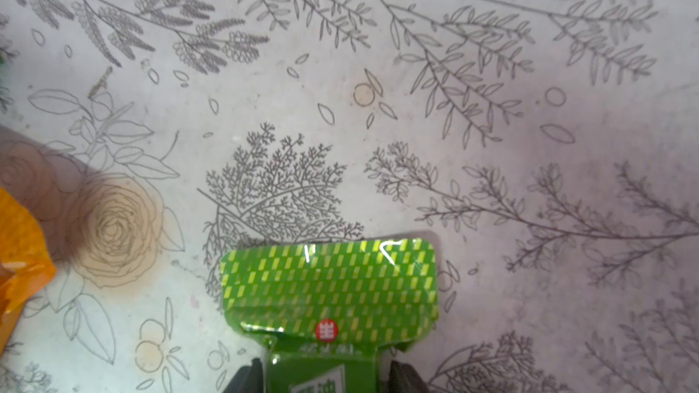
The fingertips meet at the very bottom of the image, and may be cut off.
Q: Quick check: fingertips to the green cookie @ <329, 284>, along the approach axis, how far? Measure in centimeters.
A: 1.4
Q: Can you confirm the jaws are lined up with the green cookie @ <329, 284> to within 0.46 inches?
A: no
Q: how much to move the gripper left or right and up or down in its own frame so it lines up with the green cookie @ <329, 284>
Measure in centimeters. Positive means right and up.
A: [0.2, 2.6]
